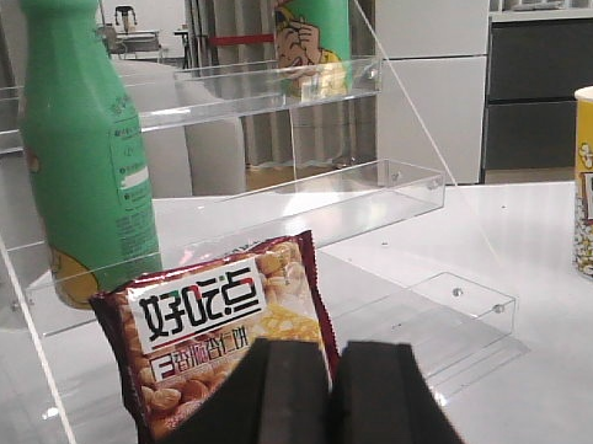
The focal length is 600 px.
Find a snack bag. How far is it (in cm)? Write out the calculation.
Pixel: (219, 336)
Endpoints: (119, 370), (322, 303)
Span in pixels = sqrt((322 - 119)^2 + (370 - 303)^2) = 214 px
Physical span: about 13.4 cm
Distance from the camera = focal length * physical span / span in pixels = 600 * 13.4 / 214 = 37.6 cm
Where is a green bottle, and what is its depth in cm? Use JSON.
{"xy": [87, 140], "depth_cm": 33.2}
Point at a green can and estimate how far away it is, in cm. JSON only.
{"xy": [310, 30], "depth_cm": 49.5}
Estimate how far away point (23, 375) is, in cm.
48.6
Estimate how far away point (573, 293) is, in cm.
57.6
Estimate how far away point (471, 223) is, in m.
0.774
